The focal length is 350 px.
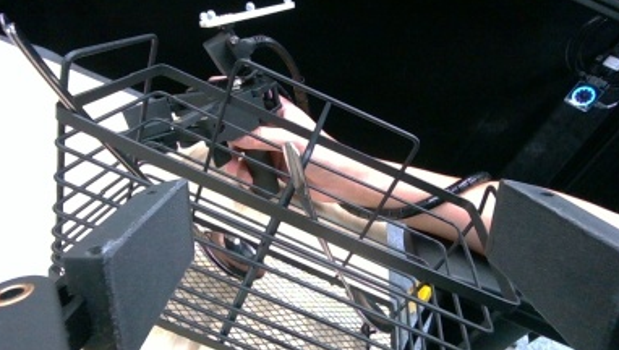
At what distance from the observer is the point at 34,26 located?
50.86 inches

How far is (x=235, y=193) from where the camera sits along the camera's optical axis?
13.5 centimetres

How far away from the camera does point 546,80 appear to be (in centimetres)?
110.9

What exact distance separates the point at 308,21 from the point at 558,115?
33.62 inches

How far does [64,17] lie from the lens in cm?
125.1

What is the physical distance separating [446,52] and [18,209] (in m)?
1.156

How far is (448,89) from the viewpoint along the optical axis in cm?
117.9

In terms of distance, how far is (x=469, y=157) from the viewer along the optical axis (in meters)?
1.303

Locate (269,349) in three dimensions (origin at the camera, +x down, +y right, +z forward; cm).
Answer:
(11.2, -2.6, 22.6)

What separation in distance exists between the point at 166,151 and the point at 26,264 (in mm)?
107

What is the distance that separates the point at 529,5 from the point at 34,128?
120.8 centimetres

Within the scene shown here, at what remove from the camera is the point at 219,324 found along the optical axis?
0.753ft

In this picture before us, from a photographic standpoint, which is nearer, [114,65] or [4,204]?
[4,204]

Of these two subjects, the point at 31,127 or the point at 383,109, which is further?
the point at 383,109

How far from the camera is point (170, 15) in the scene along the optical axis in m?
1.182

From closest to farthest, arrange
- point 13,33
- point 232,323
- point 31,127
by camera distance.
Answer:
point 13,33
point 232,323
point 31,127

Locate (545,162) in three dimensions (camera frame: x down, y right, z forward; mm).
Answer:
(-41, 802, 1188)

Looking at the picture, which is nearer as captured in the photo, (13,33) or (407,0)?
(13,33)

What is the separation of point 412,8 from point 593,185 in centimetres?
78.7

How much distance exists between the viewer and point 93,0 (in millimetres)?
1198

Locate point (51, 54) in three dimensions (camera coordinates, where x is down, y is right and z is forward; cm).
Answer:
(-51.9, -111.1, 149.6)

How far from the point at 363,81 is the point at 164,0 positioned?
71.9 centimetres

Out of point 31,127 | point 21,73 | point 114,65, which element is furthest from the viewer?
point 114,65
